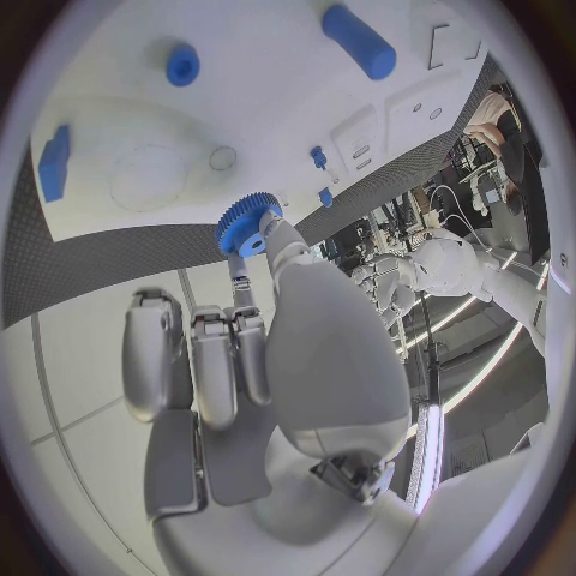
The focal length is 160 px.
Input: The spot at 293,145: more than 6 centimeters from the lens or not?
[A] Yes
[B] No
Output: [A]
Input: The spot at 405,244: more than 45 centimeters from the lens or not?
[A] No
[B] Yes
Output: [B]
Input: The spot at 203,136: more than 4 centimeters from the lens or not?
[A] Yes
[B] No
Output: [A]
